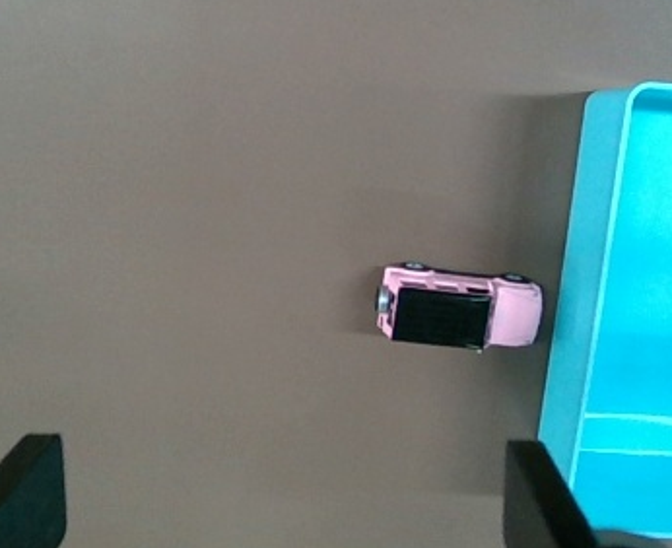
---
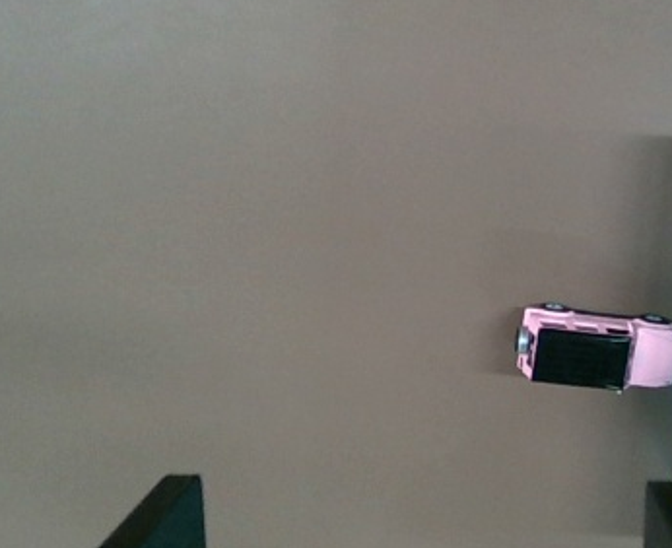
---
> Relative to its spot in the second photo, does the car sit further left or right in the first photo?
Left.
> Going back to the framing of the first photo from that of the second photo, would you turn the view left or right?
Right.
